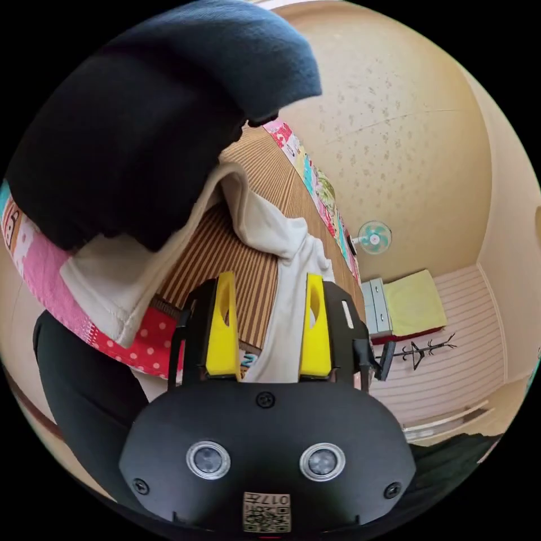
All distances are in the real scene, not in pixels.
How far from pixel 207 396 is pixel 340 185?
6.075 ft

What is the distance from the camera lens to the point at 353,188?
1425 mm

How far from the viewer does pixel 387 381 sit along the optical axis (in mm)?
1811

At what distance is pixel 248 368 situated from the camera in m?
0.223

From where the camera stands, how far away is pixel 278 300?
31.6 cm

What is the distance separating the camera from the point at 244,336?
8.87 inches

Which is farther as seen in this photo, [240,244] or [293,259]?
[293,259]

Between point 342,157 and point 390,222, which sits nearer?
point 342,157

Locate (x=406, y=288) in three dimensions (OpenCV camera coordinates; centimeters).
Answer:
(224.9, 23.5, 212.0)

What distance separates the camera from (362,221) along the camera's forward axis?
67.40 inches

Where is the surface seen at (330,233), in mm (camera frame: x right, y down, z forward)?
(378, -277, 995)

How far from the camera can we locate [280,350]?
27.9cm

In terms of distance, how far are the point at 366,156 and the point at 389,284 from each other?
7.077 ft

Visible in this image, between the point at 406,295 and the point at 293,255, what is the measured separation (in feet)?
9.108

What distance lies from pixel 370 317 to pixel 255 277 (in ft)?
8.205

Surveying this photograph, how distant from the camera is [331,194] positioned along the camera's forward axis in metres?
1.257

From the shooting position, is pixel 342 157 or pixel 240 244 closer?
pixel 240 244

